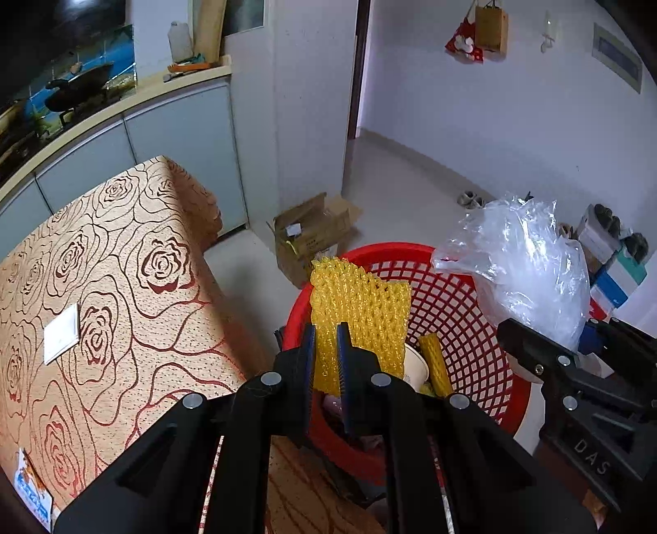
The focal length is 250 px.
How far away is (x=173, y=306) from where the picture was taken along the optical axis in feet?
0.542

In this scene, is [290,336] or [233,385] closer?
[233,385]

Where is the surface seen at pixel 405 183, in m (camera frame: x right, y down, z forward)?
(0.531, -0.577, 1.566)

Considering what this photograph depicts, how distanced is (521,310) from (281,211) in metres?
0.861

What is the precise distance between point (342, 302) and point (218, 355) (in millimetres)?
88

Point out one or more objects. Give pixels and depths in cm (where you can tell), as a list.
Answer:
- printed packet (33, 493)
- white cup (416, 366)
- red mesh basket (464, 288)
- open cardboard box (312, 234): 85.5 cm
- yellow foam net sleeve (361, 304)
- rose-patterned cloth (123, 267): 18.4 cm

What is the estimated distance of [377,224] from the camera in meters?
1.271

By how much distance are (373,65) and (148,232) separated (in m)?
2.122

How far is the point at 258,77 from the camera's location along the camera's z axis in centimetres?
54.3

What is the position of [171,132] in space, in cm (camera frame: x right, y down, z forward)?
(-50.9, -45.1, 62.5)

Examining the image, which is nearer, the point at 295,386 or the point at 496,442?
the point at 496,442

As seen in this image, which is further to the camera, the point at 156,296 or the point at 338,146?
the point at 338,146

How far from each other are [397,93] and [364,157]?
606 millimetres

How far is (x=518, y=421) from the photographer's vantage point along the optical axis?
121 mm

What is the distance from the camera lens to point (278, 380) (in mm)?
77

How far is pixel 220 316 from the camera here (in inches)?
6.99

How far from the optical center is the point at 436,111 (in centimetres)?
141.7

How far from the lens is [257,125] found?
2.228 feet
